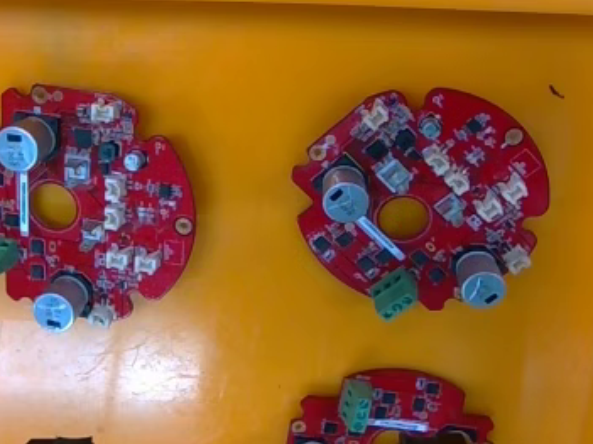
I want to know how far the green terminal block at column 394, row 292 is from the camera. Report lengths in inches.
approx. 10.0 in
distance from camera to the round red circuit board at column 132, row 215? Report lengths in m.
approx. 0.244 m
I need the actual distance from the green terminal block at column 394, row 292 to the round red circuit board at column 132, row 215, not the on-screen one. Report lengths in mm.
approx. 104 mm
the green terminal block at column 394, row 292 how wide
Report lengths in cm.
approx. 1.9 cm
